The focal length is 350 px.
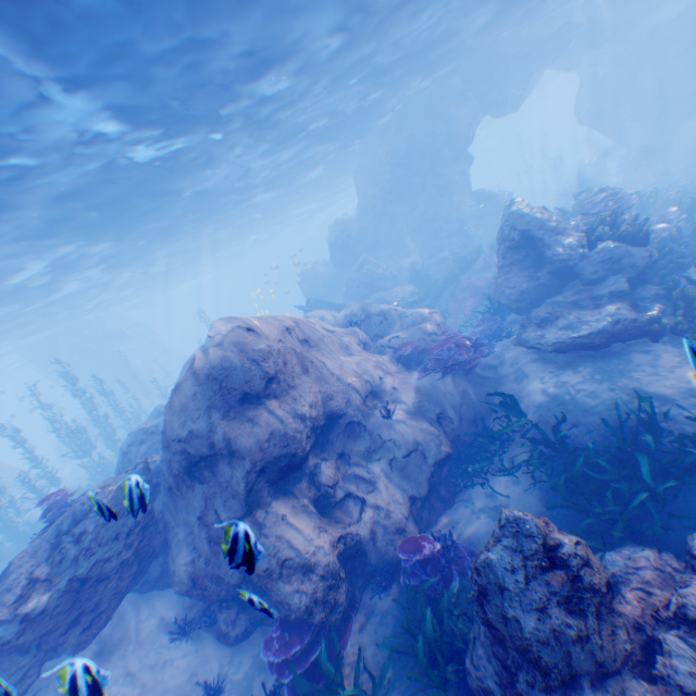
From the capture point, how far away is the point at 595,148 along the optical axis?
47.0m

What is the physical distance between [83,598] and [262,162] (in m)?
21.5

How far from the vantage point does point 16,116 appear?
9.17 meters

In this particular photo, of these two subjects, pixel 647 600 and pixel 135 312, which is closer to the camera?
pixel 647 600

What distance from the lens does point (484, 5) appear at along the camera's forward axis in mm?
16203

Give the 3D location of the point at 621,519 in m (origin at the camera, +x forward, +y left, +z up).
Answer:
(5.59, -4.40, -2.75)

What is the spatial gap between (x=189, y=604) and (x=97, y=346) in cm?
4016

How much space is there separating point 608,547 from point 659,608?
1827 millimetres

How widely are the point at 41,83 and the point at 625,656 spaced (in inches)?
592

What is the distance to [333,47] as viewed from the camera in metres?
13.3

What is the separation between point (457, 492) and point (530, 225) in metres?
8.50

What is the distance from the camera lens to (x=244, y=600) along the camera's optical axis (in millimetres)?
7305

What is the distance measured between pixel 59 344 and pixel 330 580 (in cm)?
4564

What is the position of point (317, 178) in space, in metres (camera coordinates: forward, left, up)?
(31.47, 2.80, 15.29)

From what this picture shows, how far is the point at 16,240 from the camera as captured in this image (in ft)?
50.2

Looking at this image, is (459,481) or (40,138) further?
(40,138)

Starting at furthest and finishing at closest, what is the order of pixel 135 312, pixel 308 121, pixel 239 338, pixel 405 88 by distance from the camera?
pixel 135 312
pixel 405 88
pixel 308 121
pixel 239 338

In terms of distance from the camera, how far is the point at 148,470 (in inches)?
315

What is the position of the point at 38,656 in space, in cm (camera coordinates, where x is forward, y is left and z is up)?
(657, 584, -582)

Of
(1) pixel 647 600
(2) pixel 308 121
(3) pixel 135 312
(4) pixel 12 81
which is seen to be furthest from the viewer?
(3) pixel 135 312

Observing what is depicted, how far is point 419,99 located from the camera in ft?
79.6

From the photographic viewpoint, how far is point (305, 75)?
46.6 feet
